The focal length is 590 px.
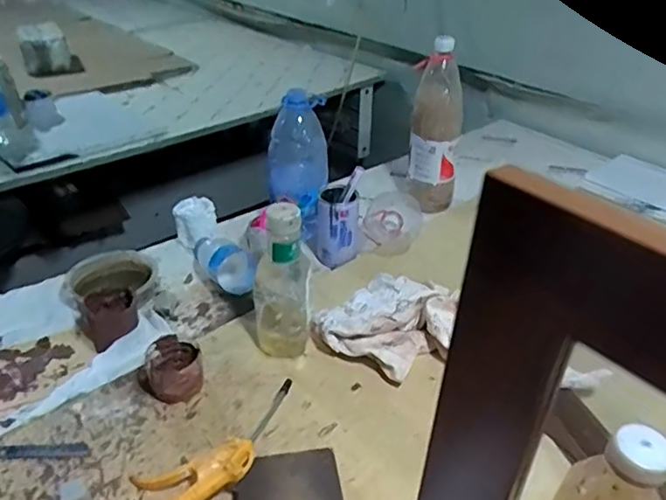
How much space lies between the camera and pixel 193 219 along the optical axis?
0.968 meters

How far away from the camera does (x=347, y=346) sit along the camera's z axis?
29.61 inches

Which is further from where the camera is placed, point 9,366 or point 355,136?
point 355,136

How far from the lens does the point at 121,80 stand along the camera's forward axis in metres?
1.615

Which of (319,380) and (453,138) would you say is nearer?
(319,380)

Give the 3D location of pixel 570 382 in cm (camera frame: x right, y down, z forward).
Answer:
(27.2, 15.2, 67.6)

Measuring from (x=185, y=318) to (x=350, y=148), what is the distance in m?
1.110

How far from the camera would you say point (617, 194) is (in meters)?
1.163

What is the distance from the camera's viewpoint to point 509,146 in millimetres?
1354

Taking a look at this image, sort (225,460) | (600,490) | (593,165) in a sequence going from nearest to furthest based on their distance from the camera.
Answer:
(600,490) < (225,460) < (593,165)

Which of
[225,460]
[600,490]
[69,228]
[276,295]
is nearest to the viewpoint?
[600,490]

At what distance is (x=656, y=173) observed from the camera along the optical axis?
1227 millimetres

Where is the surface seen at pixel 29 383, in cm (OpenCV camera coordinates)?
(-37.8, 16.6, 73.2)

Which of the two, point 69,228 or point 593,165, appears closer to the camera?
point 593,165

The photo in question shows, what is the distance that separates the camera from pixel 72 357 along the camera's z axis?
764 millimetres

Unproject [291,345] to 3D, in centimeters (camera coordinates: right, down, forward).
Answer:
(-5.3, 12.1, 74.8)

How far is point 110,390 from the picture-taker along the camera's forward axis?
2.326 feet

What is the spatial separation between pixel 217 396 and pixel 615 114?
112.9cm

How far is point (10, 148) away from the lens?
1.275 metres

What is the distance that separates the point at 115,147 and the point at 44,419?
73.4cm

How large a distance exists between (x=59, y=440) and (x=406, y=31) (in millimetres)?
1264

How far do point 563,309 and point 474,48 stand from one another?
1247 millimetres

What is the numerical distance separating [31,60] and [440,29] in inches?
41.57
